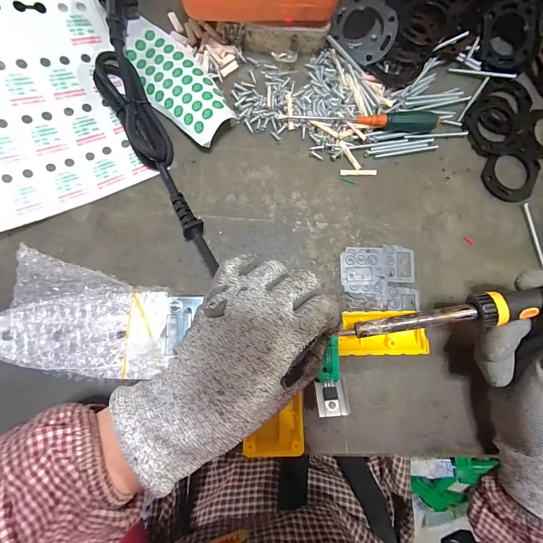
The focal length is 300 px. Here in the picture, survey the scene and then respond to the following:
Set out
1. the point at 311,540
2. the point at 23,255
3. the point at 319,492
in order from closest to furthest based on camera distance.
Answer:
1. the point at 23,255
2. the point at 311,540
3. the point at 319,492

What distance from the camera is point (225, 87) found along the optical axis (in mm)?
284

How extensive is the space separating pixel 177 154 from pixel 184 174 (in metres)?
0.020

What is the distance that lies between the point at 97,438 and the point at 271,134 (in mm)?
268

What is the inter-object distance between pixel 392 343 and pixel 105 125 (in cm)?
31.2

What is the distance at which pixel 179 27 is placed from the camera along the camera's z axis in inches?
11.21

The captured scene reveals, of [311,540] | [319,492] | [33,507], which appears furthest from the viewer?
[319,492]

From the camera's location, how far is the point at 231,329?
0.570 ft

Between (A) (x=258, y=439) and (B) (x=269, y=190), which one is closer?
(A) (x=258, y=439)

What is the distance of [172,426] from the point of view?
0.545 ft

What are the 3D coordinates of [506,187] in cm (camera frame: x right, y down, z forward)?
(22.4, -8.0, 28.7)

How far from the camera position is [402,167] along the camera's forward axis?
11.42 inches

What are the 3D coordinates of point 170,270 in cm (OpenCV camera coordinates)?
(-8.8, -0.1, 26.2)

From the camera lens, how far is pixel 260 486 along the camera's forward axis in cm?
34.4

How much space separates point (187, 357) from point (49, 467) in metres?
0.084

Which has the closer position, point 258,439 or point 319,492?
point 258,439

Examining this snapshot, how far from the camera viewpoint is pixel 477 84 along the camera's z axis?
0.300m

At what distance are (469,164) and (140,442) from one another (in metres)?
0.353

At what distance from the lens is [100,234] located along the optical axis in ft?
0.847

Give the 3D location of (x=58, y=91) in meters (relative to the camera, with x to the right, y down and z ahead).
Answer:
(-0.183, -0.155, 0.259)

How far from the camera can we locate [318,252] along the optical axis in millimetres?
275

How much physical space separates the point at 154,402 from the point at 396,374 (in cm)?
20.1

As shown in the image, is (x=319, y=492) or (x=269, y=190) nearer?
(x=269, y=190)
